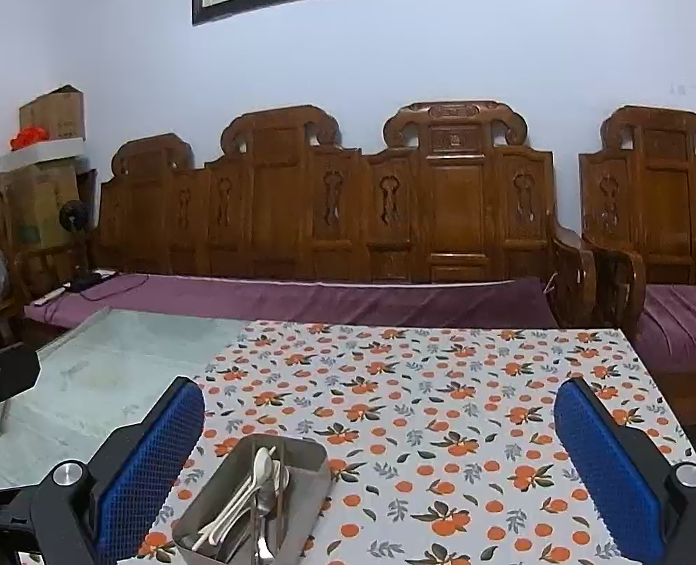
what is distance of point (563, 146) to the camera 54.4 in, roughly.
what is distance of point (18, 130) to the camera 74.0 in, roughly.
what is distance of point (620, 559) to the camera 12.7 in, roughly.
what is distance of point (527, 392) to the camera 25.8 in, roughly.
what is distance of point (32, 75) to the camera 80.2 in, roughly.
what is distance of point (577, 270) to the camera 37.6 in, roughly.
